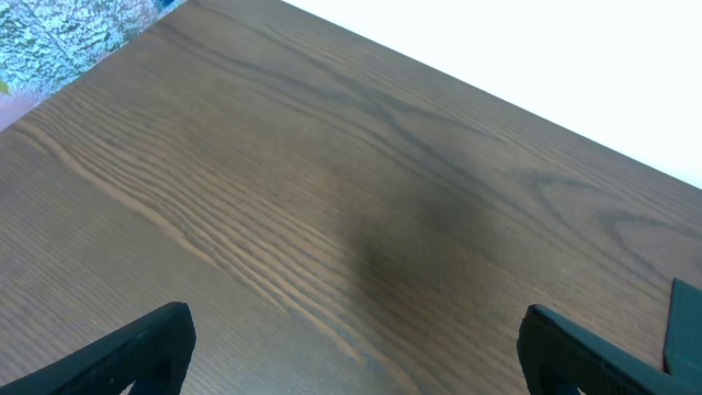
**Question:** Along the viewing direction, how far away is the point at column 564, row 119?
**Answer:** About 42.7 centimeters

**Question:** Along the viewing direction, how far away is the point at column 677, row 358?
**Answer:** About 30.9 centimeters

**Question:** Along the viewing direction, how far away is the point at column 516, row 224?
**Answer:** About 36.5 centimeters

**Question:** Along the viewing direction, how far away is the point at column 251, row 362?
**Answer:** About 29.2 centimeters

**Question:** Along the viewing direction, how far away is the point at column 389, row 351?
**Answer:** About 30.1 centimeters

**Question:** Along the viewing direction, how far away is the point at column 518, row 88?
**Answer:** About 43.0 centimeters

